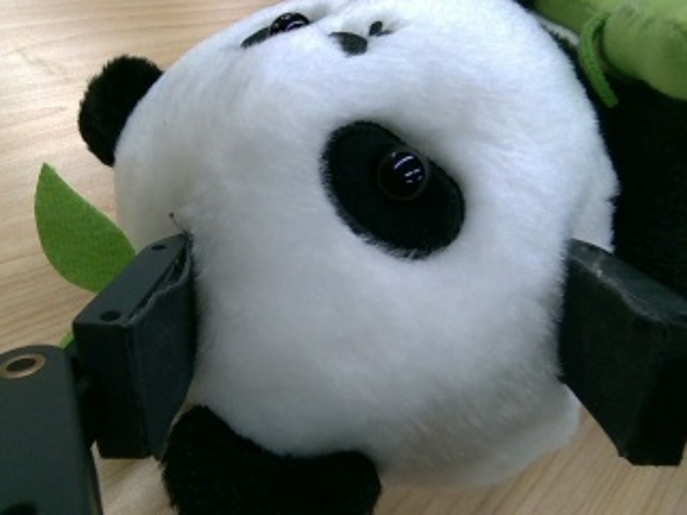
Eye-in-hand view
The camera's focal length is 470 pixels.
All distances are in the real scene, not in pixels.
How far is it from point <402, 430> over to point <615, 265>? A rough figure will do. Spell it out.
Five centimetres.
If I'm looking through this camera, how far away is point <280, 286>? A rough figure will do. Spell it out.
Eight centimetres.
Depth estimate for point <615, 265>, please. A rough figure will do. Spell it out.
Eight centimetres.
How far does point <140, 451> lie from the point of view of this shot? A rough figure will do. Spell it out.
Seven centimetres.
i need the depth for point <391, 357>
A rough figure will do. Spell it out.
Nine centimetres.
